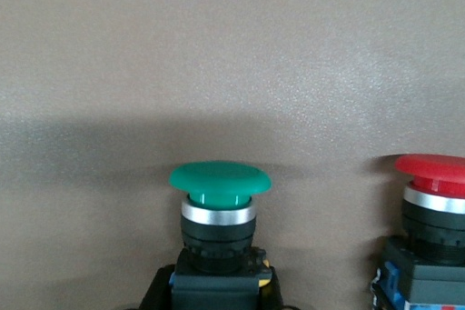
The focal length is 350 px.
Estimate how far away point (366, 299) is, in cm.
15.9
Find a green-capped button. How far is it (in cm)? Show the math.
Position in the image: (215, 184)
Endpoints: (173, 185), (270, 185)
Span in the image = 270 - 173 = 97 px
Physical span ≈ 3.6 cm
Distance from the camera = focal length * physical span / span in the image = 350 * 3.6 / 97 = 13.0 cm
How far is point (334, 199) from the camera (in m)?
0.153
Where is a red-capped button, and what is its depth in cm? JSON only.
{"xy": [441, 175], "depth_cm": 12.5}
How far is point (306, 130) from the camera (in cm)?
15.0
